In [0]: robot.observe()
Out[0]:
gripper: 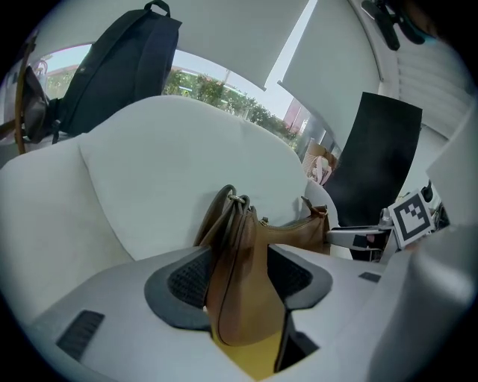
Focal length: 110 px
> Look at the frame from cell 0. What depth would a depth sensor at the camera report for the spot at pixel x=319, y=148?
0.626 metres or so.
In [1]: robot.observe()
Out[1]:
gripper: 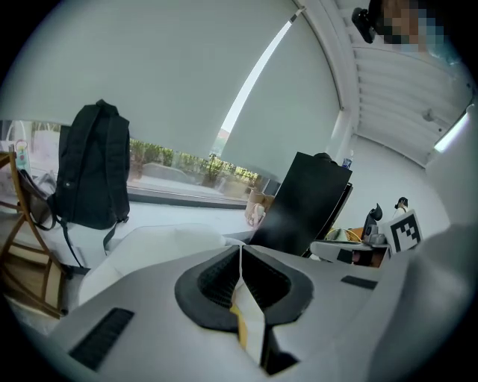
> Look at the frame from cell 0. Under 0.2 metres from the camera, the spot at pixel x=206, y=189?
Yes
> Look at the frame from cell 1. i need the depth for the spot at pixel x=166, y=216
That's 0.578 metres.
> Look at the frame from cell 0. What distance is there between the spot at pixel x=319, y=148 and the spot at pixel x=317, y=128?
Approximately 0.220 metres.
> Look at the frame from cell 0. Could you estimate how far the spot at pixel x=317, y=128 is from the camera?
I'd say 0.688 metres.
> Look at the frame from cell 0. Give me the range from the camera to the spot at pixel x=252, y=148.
The camera is 0.198 metres from the spot at pixel x=252, y=148.
